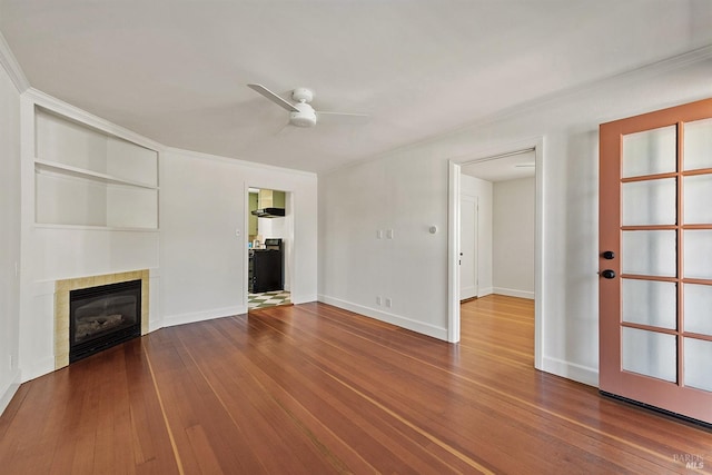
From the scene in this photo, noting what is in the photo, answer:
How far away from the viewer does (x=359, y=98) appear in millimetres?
2619

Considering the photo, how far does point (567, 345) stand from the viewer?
2607 millimetres

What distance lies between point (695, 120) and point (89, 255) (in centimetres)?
541

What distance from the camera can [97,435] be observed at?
1.87m

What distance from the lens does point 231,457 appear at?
168 cm

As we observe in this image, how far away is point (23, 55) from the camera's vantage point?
6.75 ft

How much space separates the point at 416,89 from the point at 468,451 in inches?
103

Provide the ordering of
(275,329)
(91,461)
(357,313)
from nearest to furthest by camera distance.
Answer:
(91,461) < (275,329) < (357,313)

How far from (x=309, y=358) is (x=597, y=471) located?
230 cm

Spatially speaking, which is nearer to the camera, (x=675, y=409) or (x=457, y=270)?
(x=675, y=409)

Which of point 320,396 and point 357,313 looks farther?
point 357,313

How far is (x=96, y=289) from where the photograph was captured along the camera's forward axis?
3.27 m

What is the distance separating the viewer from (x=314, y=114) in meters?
2.54

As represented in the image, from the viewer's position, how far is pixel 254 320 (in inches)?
175

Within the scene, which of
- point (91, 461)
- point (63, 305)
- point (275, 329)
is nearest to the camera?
point (91, 461)

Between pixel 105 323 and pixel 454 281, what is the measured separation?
4103 mm

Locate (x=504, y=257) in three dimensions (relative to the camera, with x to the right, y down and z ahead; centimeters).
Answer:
(320, 43, 635)

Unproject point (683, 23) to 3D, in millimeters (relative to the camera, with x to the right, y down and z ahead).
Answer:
(1945, -1268, 1752)

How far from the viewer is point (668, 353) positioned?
7.00ft

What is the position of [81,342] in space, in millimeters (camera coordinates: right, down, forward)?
(-2866, 1093, 3084)

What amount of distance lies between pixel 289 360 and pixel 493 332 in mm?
2649

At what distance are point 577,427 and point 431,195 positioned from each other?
2.63 m
